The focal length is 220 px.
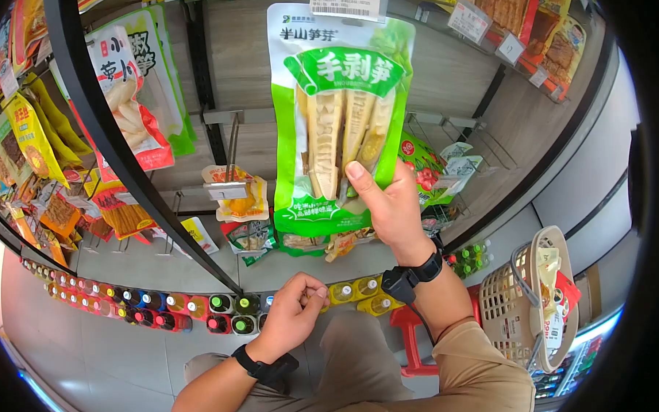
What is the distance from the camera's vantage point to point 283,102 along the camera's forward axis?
185 millimetres

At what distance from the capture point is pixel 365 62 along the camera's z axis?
0.536 feet

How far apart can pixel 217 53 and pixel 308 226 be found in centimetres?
39.5

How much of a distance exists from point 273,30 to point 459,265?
1.198 metres

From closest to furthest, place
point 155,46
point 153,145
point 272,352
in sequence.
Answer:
point 155,46
point 153,145
point 272,352

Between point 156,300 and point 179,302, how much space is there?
3.83 inches

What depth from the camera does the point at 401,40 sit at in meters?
0.163

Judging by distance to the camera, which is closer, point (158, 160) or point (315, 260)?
point (158, 160)

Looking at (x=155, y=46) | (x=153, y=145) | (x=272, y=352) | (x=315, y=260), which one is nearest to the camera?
(x=155, y=46)

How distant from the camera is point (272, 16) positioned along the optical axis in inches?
4.89

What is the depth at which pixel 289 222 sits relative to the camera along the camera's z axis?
28.2 centimetres

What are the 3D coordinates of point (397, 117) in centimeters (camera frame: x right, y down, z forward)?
(7.4, -9.1, 21.8)

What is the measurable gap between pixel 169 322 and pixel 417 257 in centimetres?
76.8

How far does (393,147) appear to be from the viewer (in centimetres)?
23.8

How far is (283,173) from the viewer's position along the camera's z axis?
25.2 centimetres

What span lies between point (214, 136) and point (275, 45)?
0.453 meters

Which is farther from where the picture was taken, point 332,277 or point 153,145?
point 332,277

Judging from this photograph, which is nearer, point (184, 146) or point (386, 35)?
point (386, 35)

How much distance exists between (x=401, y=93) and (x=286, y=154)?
0.141 meters

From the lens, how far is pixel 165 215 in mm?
220

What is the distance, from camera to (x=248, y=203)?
450 millimetres

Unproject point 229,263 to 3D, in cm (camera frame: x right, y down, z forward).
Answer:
(-36.6, 22.3, 75.7)

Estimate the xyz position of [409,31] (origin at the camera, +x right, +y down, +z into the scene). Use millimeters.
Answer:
(84, -164, 157)
